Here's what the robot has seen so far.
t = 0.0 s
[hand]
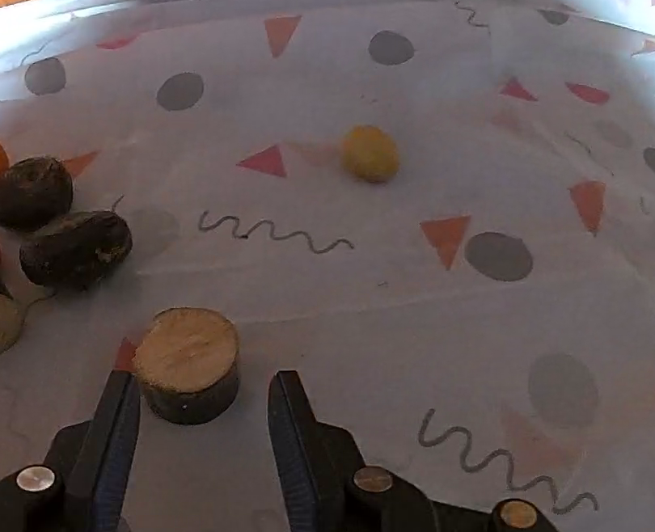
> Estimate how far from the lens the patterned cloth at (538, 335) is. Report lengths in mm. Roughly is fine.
182 millimeters
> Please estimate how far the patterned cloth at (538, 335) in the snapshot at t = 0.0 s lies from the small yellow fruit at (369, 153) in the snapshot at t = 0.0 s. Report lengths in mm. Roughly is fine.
111 millimeters
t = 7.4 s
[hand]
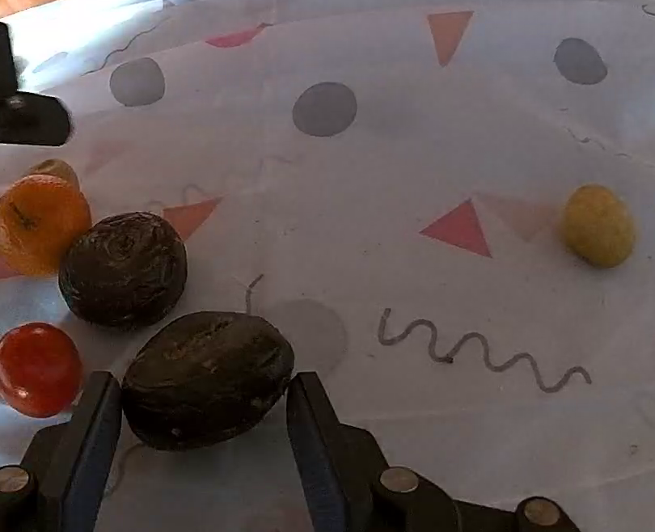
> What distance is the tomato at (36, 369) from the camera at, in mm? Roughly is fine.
125 millimeters
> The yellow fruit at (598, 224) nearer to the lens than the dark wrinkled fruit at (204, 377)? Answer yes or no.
No
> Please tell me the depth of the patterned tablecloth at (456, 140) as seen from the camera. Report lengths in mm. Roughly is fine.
204 millimeters
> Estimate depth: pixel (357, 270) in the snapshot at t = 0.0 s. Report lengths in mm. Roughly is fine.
201 millimeters
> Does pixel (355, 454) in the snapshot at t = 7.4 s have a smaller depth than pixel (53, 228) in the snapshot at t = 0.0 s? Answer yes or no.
Yes
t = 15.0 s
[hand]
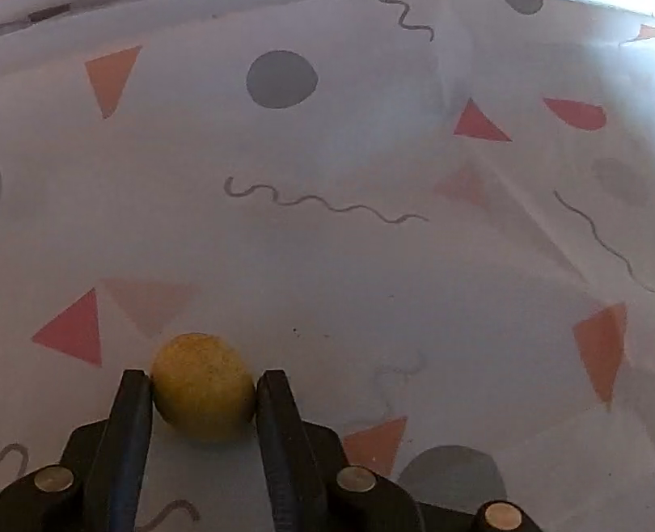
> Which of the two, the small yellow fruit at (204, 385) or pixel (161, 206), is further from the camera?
Pixel (161, 206)
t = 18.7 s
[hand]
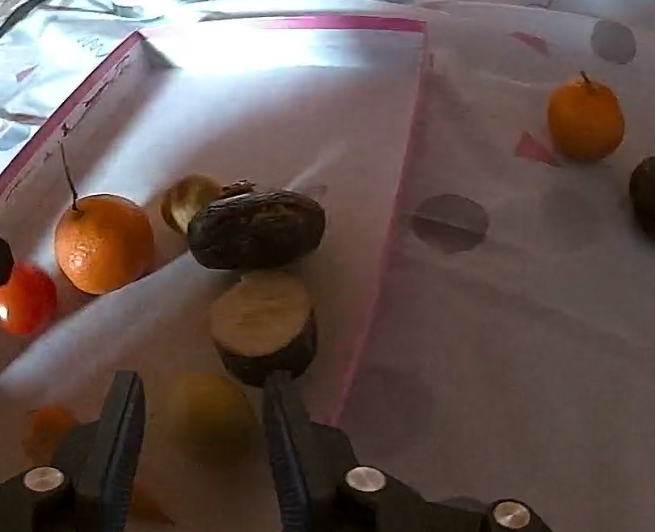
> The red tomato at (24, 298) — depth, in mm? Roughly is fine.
168 millimeters
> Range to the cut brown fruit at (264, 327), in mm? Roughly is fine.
147 millimeters
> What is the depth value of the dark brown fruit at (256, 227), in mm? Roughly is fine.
157 millimeters
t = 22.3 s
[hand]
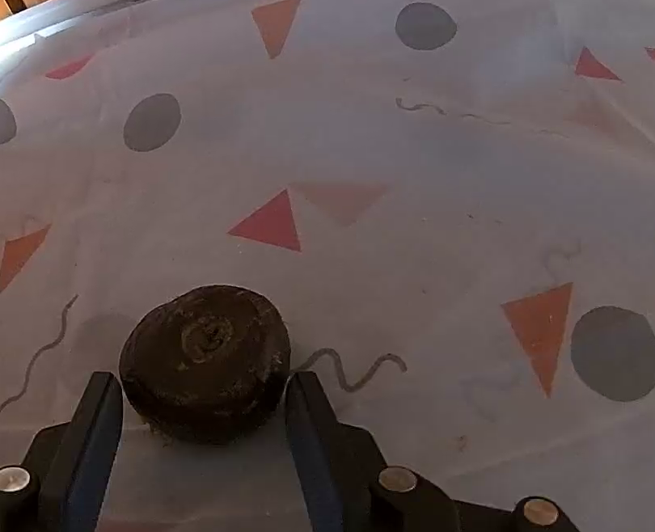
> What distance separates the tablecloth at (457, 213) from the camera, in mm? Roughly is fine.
164 millimeters
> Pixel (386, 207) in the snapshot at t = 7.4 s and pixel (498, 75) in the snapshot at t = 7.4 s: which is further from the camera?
Pixel (498, 75) in the snapshot at t = 7.4 s
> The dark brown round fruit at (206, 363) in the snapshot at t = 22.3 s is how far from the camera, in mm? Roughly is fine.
115 millimeters
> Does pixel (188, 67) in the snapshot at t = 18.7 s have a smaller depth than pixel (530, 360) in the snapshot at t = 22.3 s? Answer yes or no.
No
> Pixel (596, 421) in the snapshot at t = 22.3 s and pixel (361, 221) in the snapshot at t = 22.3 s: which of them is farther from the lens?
Pixel (361, 221) in the snapshot at t = 22.3 s
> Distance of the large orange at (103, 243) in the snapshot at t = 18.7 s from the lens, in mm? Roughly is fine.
170 millimeters
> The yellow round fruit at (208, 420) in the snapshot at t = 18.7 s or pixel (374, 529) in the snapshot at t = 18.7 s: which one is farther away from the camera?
The yellow round fruit at (208, 420) in the snapshot at t = 18.7 s
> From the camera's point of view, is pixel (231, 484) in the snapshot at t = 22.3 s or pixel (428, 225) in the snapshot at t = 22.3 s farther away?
Pixel (428, 225) in the snapshot at t = 22.3 s
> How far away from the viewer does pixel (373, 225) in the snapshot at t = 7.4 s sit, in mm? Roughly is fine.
179 millimeters
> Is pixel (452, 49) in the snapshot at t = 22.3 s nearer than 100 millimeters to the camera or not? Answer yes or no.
No
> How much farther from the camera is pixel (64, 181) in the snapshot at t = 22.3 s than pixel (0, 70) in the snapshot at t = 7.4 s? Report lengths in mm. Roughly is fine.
108 millimeters
